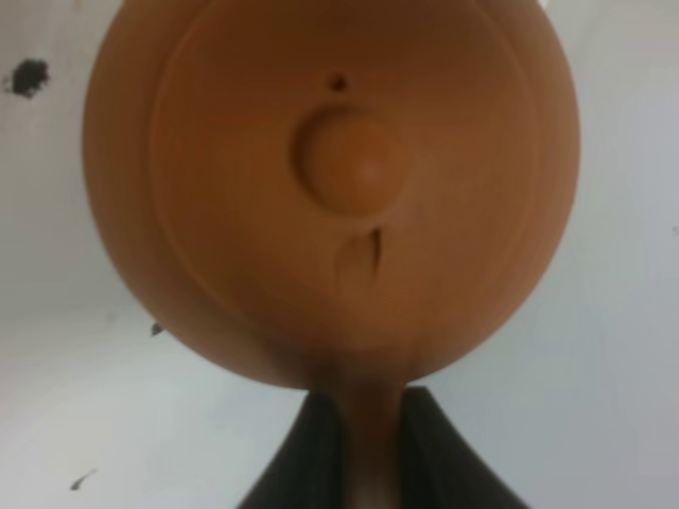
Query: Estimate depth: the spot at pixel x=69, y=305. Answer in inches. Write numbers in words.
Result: Eight inches
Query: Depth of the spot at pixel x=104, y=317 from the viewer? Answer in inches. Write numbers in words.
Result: Eight inches
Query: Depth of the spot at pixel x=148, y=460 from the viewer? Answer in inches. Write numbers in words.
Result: Eleven inches
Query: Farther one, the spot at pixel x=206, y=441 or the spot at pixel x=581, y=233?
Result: The spot at pixel x=581, y=233
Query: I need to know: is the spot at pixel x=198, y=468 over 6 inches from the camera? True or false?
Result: True
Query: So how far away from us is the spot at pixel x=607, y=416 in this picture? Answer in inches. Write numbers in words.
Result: Fifteen inches
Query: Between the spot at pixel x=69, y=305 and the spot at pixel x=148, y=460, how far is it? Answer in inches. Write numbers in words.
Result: Four inches
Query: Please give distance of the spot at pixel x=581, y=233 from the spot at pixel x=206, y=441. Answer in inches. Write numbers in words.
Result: Nine inches
